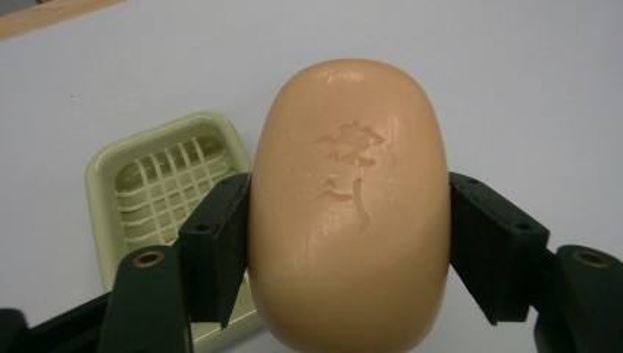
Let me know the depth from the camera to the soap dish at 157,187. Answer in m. 0.186
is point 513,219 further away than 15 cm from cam no
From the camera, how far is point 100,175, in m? 0.173
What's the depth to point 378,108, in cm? 8.5
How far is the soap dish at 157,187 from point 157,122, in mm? 63
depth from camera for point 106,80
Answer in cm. 24.4
